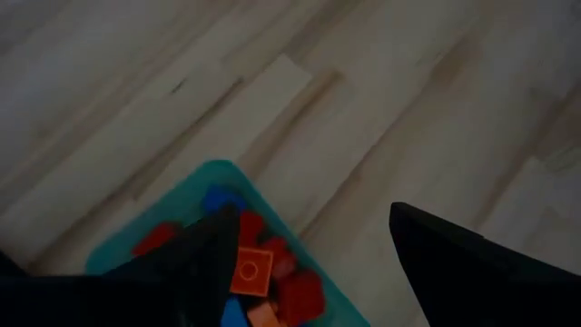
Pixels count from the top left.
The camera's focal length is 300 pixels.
Should the camera swing left or right to carry the teal bin at pixel (112, 257) away from the centre of the view?
Options: right | left
right
Would cropping away the left half of the photo leave the part of the teal bin at pixel (112, 257) in it?
Options: no | yes
no
To push the blue block at pixel (232, 310) away from the gripper, which side of it should your hand go on, left or right, as seen from the camera?
Options: right | left
right
